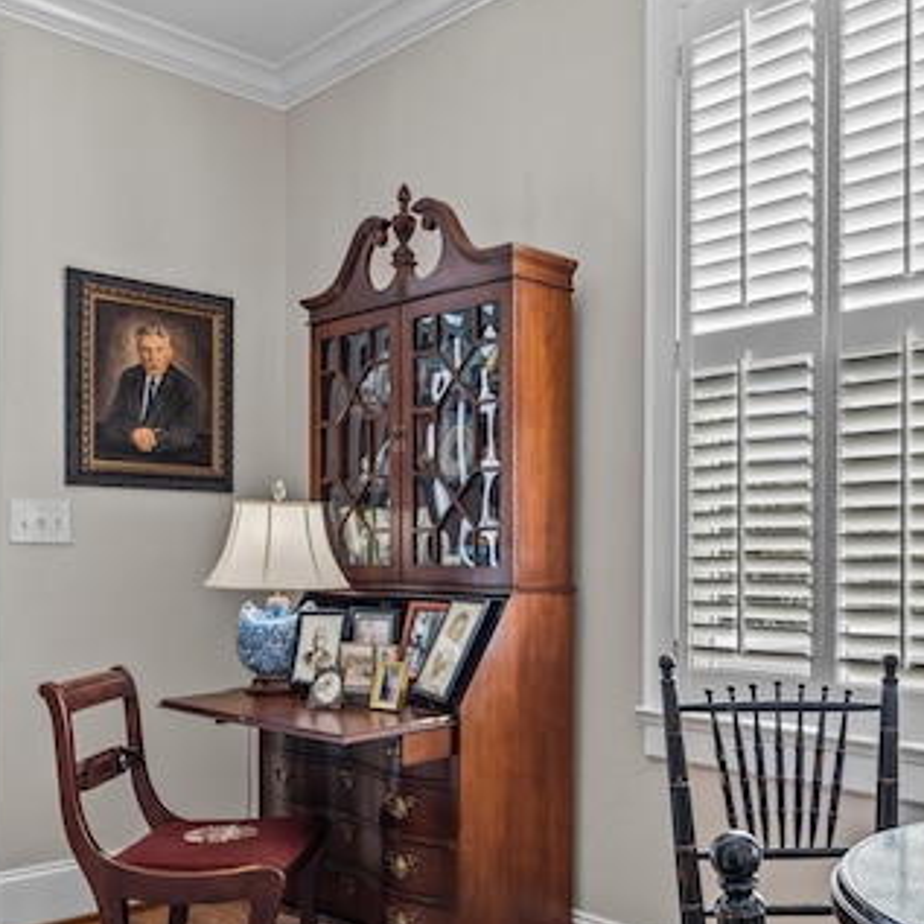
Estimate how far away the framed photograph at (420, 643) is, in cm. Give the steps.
Endpoints: (442, 600), (408, 677)
Actual size ≈ 21.8 cm
Size in the image = √((442 − 408)² + (677 − 600)²) = 84 px
Focal length ≈ 1090 px
Distance from the camera = focal length × actual size / size in the image = 1090 × 21.8 / 84 = 282.9 cm
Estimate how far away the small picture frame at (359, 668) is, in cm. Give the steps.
Endpoints: (360, 641), (355, 703)
Actual size ≈ 16.1 cm
Size in the image = √((360 − 355)² + (703 − 641)²) = 62 px
Distance from the camera = focal length × actual size / size in the image = 1090 × 16.1 / 62 = 283.0 cm
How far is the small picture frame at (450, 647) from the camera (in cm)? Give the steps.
Endpoints: (471, 601), (426, 702)
Actual size ≈ 27.3 cm
Size in the image = √((471 − 426)² + (702 − 601)²) = 111 px
Distance from the camera = focal length × actual size / size in the image = 1090 × 27.3 / 111 = 268.1 cm
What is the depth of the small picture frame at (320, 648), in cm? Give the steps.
Endpoints: (316, 609), (306, 687)
Actual size ≈ 21.8 cm
Size in the image = √((316 − 306)² + (687 − 609)²) = 79 px
Distance from the camera = focal length × actual size / size in the image = 1090 × 21.8 / 79 = 300.8 cm
